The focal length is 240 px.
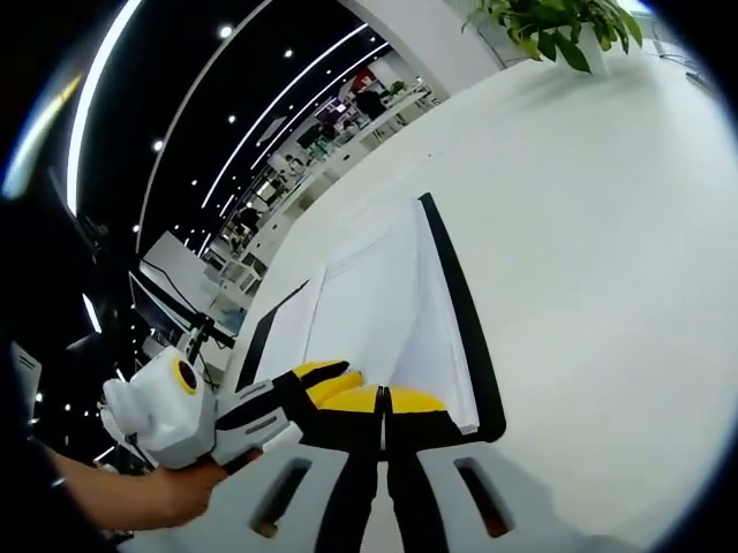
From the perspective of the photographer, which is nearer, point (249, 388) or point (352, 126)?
point (249, 388)

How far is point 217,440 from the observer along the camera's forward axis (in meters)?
0.111

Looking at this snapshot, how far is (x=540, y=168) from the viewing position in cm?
20.0

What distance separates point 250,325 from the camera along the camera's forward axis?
595 millimetres

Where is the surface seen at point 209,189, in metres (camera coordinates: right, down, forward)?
(-4.029, -2.220, 4.474)

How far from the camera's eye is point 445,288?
18.9cm

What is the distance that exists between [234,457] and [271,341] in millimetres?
317

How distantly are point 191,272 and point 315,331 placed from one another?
4932 millimetres

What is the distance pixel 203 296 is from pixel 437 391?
16.012 feet

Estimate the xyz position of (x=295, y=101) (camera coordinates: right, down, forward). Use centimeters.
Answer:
(-213.2, -466.9, 475.2)

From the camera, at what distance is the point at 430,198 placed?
31.7 cm

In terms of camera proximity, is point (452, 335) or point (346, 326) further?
point (346, 326)

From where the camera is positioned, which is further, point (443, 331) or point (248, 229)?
point (248, 229)

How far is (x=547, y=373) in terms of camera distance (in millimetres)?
106

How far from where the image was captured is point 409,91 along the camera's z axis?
3.705m

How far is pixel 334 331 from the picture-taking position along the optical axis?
0.865ft

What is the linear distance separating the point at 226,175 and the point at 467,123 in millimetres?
6237

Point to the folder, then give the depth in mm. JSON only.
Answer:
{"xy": [456, 300], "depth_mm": 185}
